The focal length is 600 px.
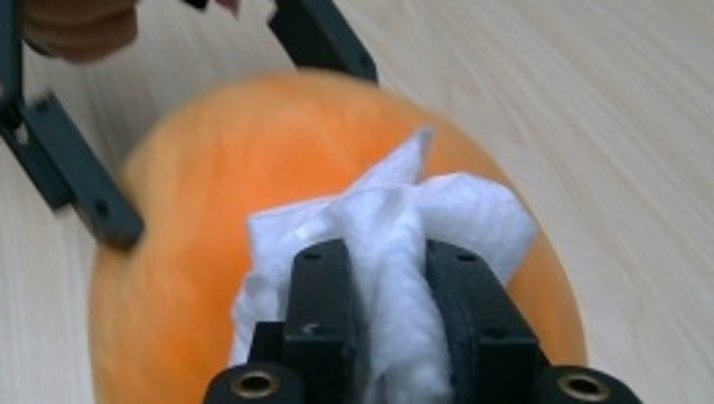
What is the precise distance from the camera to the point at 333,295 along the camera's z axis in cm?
7.8

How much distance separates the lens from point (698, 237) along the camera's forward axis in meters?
0.253

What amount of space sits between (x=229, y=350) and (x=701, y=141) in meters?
0.268

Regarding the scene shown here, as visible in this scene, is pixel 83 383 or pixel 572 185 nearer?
pixel 83 383

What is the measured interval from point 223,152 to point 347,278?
0.048 metres

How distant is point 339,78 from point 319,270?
81 mm

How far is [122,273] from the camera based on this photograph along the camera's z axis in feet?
0.407

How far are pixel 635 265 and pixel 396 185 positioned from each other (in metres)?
0.169

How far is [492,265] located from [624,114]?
0.718ft

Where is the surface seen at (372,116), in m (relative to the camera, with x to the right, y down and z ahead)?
(0.003, -0.018, 0.131)

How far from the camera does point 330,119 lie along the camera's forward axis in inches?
4.91

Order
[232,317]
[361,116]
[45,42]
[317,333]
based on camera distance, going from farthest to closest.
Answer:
[45,42] → [361,116] → [232,317] → [317,333]

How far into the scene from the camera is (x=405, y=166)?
11.6cm

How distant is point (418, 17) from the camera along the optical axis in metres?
0.346

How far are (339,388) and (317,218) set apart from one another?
0.132ft

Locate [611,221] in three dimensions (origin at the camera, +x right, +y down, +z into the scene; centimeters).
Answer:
(10.6, 0.8, 25.7)

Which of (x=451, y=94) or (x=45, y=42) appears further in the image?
(x=451, y=94)

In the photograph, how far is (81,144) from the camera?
0.133m

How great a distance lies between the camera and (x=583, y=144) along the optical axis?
0.937 ft

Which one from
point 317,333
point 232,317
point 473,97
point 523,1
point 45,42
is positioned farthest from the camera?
point 523,1

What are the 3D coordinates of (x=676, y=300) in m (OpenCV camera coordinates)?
(0.122, 0.038, 0.232)

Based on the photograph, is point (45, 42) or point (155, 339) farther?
point (45, 42)

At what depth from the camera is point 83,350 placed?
0.205 m
